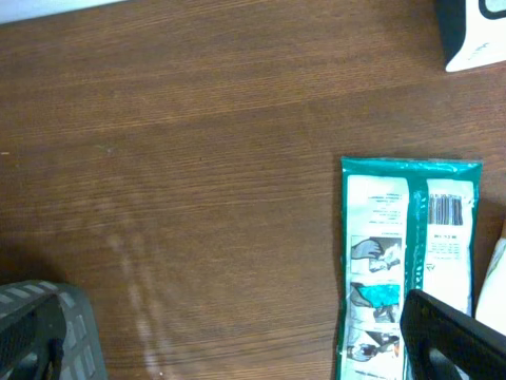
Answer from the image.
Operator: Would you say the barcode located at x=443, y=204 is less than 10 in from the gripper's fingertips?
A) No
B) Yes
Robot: A
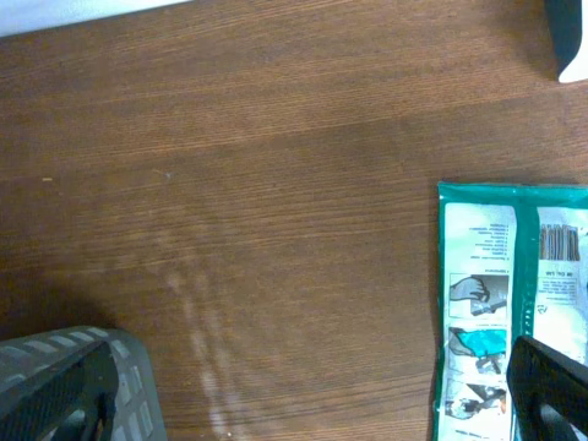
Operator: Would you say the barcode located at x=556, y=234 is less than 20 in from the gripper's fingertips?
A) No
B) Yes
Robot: B
